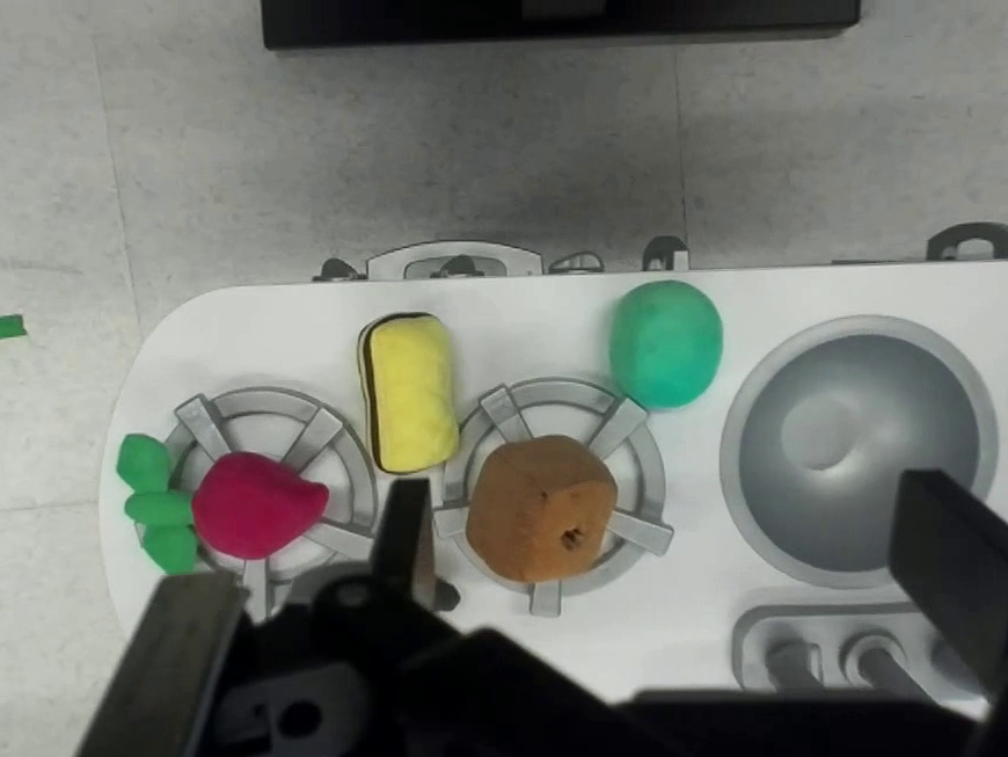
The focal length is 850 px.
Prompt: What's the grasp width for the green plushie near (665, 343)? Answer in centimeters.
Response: Probably around 6.4 cm.

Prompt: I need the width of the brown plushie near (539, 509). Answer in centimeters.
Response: Around 8.0 cm across.

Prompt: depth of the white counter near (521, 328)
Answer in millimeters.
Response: The depth is 514 mm.

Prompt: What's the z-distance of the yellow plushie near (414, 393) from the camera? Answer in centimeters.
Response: Close to 47.5 cm.

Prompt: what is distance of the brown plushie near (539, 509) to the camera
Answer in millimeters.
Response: The camera is 460 mm from the brown plushie near (539, 509).

